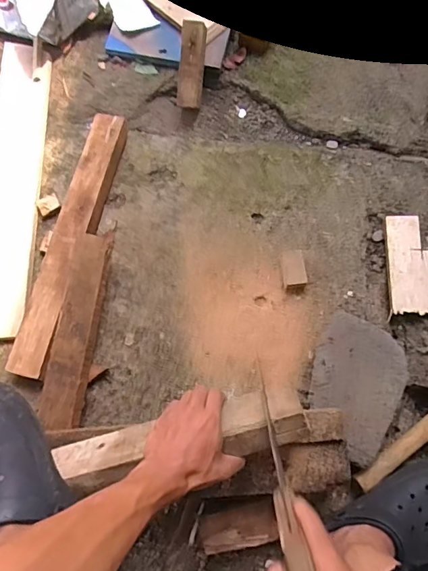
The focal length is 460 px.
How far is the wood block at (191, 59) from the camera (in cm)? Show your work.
Endpoints: (194, 20), (187, 109)
True size ≈ 17.5 cm
Apparent size = √((194 - 187)² + (109 - 20)²) = 89 px
Depth = focal length × true size / apparent size = 460 × 17.5 / 89 = 90.4 cm
